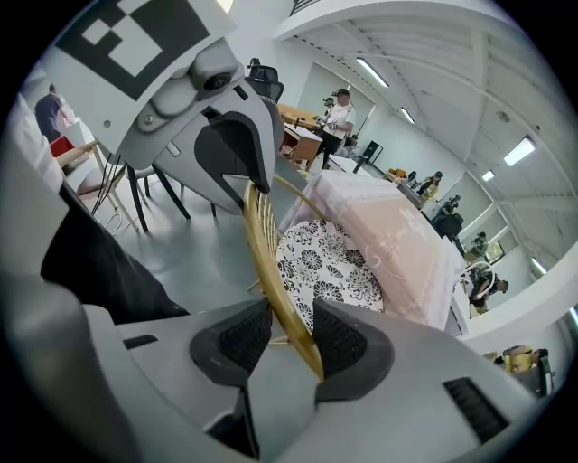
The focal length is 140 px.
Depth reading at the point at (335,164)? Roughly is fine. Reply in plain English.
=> That's 129 cm.
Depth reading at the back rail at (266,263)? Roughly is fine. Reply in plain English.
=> That's 11 cm.
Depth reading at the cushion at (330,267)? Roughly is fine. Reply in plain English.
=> That's 44 cm.
